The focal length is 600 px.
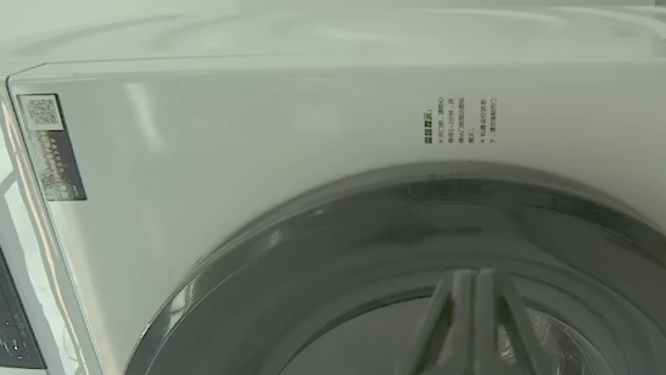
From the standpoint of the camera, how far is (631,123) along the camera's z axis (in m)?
0.367

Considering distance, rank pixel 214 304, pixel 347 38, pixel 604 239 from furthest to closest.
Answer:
1. pixel 347 38
2. pixel 214 304
3. pixel 604 239

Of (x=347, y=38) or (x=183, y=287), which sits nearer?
(x=183, y=287)

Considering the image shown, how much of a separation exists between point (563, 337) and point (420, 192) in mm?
173

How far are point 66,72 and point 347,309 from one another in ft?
0.719

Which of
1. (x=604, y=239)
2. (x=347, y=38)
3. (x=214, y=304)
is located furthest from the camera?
(x=347, y=38)

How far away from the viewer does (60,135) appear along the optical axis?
42.0cm

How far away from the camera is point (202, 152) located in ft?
1.348

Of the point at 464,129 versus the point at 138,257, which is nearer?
the point at 464,129

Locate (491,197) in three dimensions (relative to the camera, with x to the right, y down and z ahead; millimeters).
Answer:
(97, 5, 371)

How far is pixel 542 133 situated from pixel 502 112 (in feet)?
0.097

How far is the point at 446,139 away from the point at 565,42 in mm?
134

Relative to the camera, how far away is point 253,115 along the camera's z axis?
39.9cm

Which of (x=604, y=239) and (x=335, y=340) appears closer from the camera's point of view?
(x=604, y=239)

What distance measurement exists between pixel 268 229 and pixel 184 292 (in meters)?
0.073

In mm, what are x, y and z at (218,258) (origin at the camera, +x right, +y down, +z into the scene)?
(-71, 47, 416)

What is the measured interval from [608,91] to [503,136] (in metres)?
0.073

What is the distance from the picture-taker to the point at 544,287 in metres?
0.395

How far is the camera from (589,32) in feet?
1.609

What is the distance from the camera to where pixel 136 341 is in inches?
17.95

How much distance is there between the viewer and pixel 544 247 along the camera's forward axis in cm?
37.9

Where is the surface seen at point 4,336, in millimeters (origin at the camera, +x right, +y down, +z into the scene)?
(-251, 119, 536)

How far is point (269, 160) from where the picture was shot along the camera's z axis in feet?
1.335
